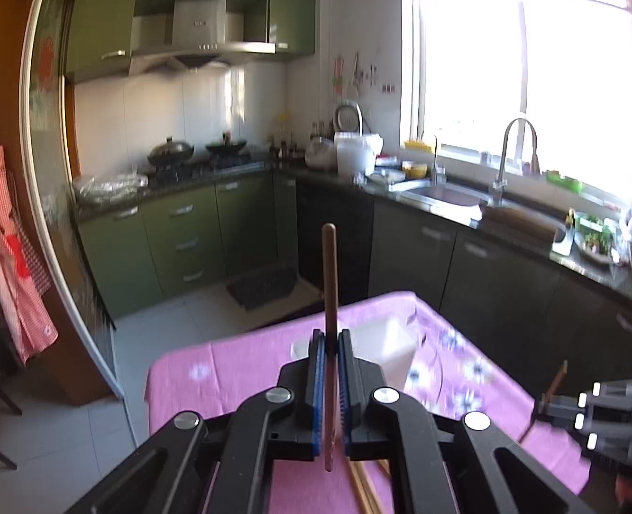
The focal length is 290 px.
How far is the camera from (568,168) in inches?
38.31

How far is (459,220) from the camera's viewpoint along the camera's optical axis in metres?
0.925

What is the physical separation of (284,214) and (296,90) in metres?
1.142

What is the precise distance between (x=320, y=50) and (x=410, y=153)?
1098mm

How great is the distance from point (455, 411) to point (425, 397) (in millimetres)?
57

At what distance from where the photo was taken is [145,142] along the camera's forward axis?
170.7 centimetres

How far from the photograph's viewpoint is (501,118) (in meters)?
1.200

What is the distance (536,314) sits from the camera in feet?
2.439

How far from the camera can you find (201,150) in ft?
6.506

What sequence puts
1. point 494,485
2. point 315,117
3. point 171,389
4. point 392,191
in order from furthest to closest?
1. point 315,117
2. point 392,191
3. point 171,389
4. point 494,485

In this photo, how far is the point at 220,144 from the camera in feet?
5.793

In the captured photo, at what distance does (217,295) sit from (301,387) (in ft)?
6.521

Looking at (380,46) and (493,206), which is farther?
(380,46)

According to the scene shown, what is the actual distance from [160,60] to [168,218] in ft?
3.426

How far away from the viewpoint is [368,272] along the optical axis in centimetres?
140.8

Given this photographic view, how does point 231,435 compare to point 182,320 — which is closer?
point 231,435

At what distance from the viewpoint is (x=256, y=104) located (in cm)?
215.4

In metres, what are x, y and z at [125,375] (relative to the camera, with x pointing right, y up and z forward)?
(-1.044, -0.628, 1.243)

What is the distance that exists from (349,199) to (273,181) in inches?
28.49

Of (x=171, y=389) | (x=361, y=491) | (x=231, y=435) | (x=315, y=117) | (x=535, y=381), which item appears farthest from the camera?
(x=315, y=117)

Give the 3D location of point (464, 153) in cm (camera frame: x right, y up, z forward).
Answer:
(84.3, 60.6, 144.5)

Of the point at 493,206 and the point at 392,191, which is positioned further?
the point at 392,191

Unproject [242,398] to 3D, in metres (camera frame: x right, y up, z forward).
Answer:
(-0.120, -0.225, 0.420)
